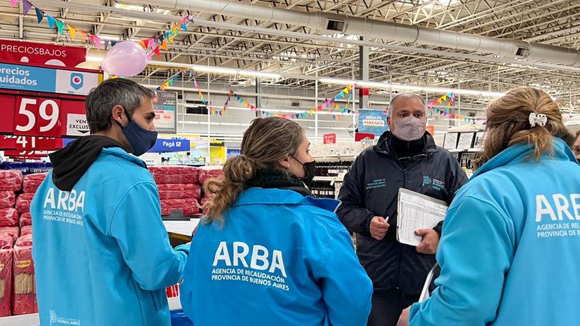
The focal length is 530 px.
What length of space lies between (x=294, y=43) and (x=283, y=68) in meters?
4.50

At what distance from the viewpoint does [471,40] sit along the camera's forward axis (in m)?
13.9

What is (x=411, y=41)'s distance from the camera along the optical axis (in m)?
13.4

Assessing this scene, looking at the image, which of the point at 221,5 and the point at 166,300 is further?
the point at 221,5

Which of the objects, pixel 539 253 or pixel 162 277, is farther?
pixel 162 277

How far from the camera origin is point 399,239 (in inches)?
79.9

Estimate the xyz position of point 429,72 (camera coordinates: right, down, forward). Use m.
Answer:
(5.89, -3.82, 22.19)

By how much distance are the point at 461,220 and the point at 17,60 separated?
3.25 metres

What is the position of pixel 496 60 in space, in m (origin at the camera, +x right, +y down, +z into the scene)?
(6.46, -3.22, 16.49)

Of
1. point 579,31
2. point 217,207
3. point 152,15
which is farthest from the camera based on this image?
point 579,31

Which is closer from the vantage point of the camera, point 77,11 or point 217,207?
point 217,207

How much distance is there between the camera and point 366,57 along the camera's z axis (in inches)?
591

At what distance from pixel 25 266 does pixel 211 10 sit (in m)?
9.60

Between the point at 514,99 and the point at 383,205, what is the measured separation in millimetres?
1052

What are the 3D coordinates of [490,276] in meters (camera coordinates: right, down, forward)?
(0.50, 0.28, 1.31)

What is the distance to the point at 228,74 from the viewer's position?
23454mm

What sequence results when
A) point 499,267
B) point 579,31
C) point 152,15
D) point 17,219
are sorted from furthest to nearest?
1. point 579,31
2. point 152,15
3. point 17,219
4. point 499,267

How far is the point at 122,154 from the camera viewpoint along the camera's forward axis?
1714mm

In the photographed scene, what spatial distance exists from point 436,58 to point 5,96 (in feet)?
59.6

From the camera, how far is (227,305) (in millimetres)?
1551

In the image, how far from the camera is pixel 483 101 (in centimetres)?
2919

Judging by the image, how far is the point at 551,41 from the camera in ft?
57.9

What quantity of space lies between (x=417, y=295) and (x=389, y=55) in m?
18.2
